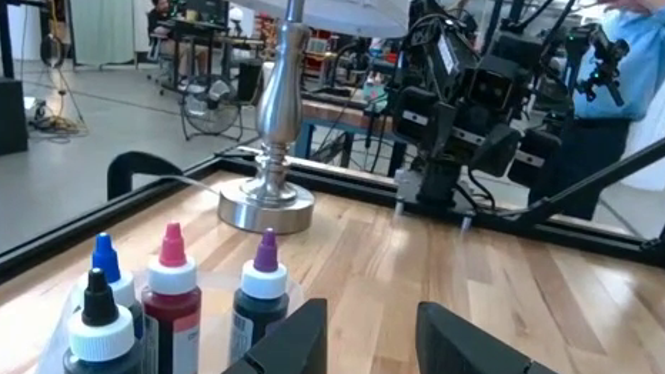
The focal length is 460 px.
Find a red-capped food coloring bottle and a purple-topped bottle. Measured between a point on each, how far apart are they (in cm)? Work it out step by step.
Red-capped food coloring bottle: at (171, 294), depth ≈ 26.2 cm
Purple-topped bottle: at (260, 297), depth ≈ 27.5 cm
Offset across the image ≈ 4.8 cm
Depth offset = 27.5 − 26.2 = 1.3 cm
Straight-line distance = √(offset across the image² + depth offset²) = √(4.8² + 1.3²) = 5.0 cm
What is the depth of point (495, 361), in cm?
7.5
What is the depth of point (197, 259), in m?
0.495
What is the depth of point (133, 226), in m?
0.542
